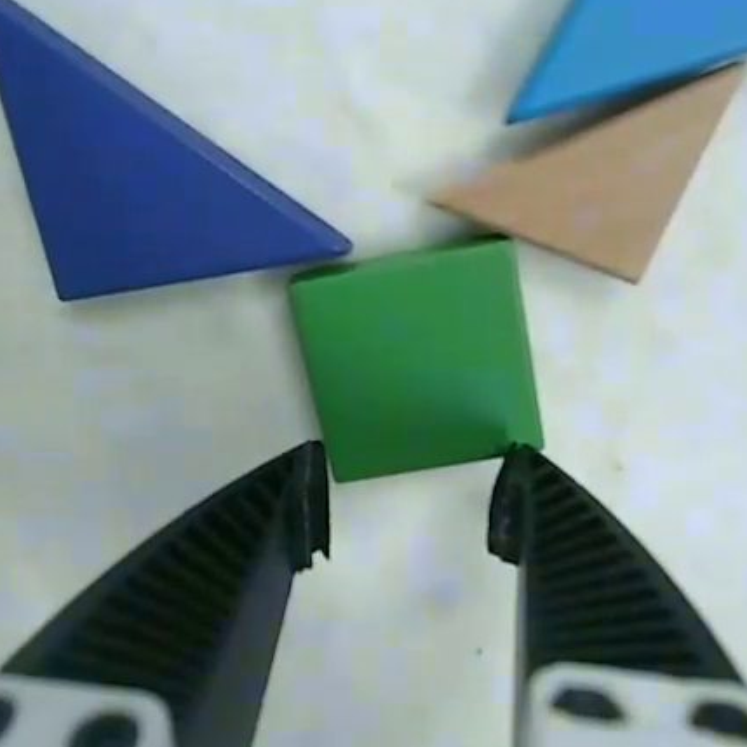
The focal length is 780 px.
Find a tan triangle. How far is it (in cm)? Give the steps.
Pixel: (606, 176)
Endpoints: (584, 128), (645, 270)
Size in pixels = √((645 − 584)² + (270 − 128)²) = 155 px
Real size ≈ 2.3 cm
Depth = focal length × real size / size in pixels = 780 × 2.3 / 155 = 11.6 cm
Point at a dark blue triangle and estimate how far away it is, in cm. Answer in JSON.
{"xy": [127, 176], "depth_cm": 11.7}
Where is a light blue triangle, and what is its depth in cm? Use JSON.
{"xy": [666, 11], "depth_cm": 10.4}
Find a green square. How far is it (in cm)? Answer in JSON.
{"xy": [411, 359], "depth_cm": 12.3}
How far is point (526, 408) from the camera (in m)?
0.125
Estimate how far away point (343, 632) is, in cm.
15.0
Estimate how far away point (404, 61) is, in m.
0.117
